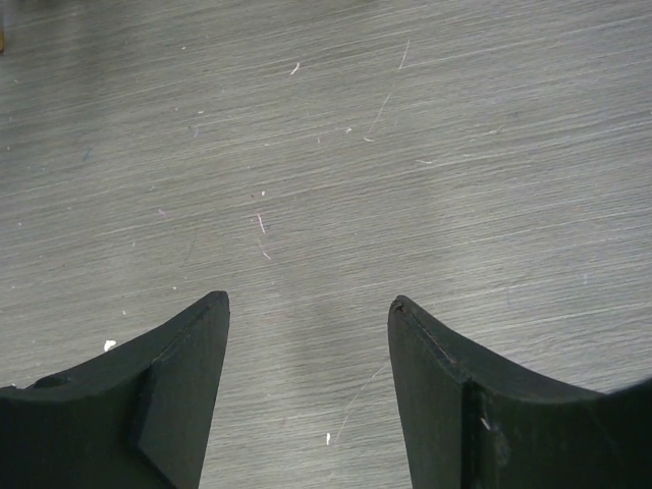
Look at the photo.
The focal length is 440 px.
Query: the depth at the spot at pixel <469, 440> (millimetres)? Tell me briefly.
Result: The estimated depth of the spot at pixel <469, 440> from the camera is 74 mm.
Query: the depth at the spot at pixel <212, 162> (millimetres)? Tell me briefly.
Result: The estimated depth of the spot at pixel <212, 162> from the camera is 364 mm.
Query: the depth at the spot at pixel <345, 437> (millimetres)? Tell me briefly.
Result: The estimated depth of the spot at pixel <345, 437> from the camera is 321 mm.
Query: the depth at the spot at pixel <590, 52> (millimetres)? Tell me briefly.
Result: The estimated depth of the spot at pixel <590, 52> from the camera is 366 mm.
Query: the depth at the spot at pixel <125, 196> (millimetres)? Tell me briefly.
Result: The estimated depth of the spot at pixel <125, 196> from the camera is 362 mm.
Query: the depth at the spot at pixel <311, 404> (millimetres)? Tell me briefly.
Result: The estimated depth of the spot at pixel <311, 404> from the camera is 326 mm.
